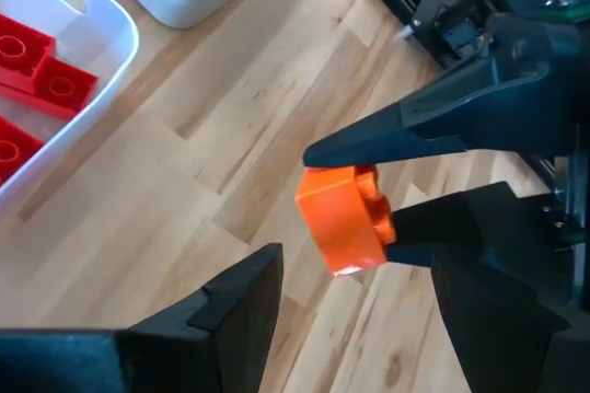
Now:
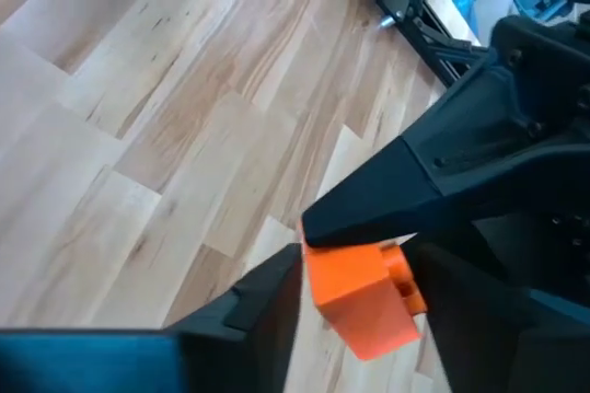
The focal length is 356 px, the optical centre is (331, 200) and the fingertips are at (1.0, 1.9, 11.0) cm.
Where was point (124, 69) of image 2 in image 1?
[226, 135]
